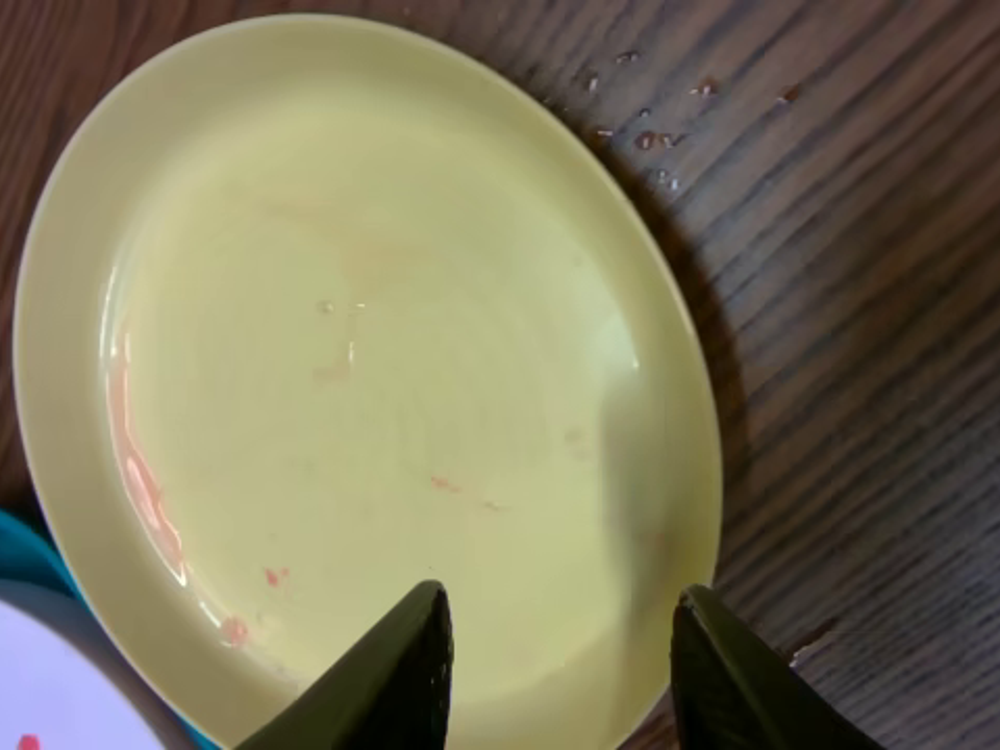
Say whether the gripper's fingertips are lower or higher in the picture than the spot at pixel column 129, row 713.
In the picture, the gripper's fingertips appear higher than the spot at pixel column 129, row 713.
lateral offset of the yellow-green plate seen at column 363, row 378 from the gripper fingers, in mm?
It's 49 mm to the left.
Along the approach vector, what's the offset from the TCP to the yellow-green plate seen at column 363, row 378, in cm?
Approx. 8.0 cm.
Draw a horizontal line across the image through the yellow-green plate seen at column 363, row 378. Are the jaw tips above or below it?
The jaw tips appear below the yellow-green plate seen at column 363, row 378 in the image.
